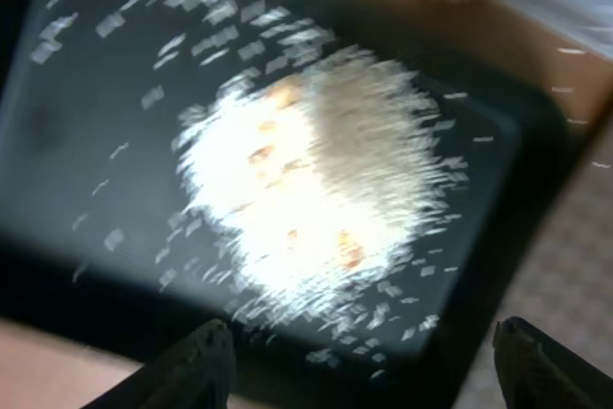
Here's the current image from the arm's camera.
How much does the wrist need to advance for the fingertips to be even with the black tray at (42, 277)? 0.099 metres
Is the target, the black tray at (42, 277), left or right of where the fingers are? Left
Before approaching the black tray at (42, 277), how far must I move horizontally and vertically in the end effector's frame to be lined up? 0.164 metres left / 0.059 metres down
